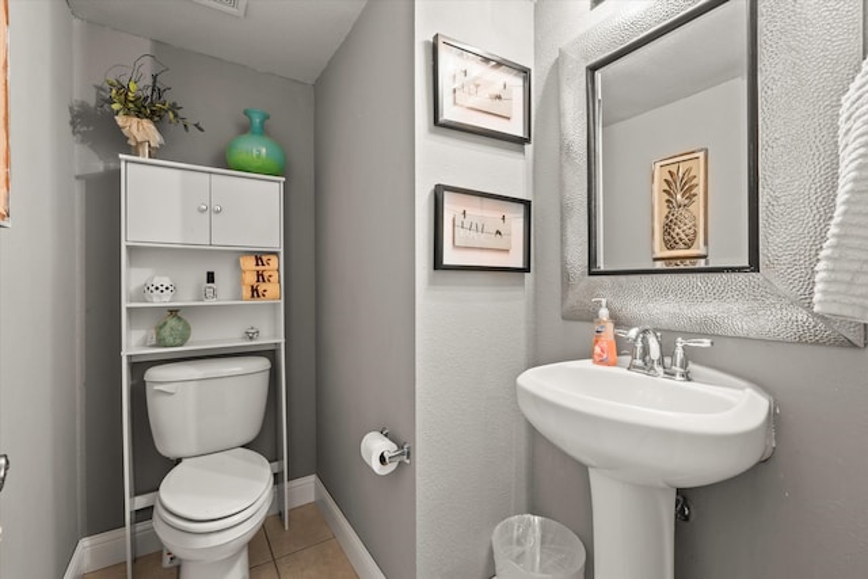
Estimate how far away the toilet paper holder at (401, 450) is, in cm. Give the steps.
Opposite edges: (384, 426), (384, 465)
True size ≈ 12.1 cm
Apparent size = 465 - 426 = 39 px
Focal length ≈ 370 px
Depth = focal length · true size / apparent size = 370 · 12.1 / 39 = 114.8 cm
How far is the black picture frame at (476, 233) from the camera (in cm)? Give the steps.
Opposite edges: (433, 228), (531, 228)
True size ≈ 32.2 cm
Apparent size = 531 - 433 = 98 px
Depth = focal length · true size / apparent size = 370 · 32.2 / 98 = 121.6 cm
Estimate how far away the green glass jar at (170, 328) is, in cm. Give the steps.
Opposite edges: (172, 309), (172, 347)
True size ≈ 16.1 cm
Apparent size = 347 - 309 = 38 px
Depth = focal length · true size / apparent size = 370 · 16.1 / 38 = 156.8 cm
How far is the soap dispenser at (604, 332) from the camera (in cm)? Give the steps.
Opposite edges: (604, 297), (604, 365)
True size ≈ 19.5 cm
Apparent size = 365 - 297 = 68 px
Depth = focal length · true size / apparent size = 370 · 19.5 / 68 = 106.1 cm
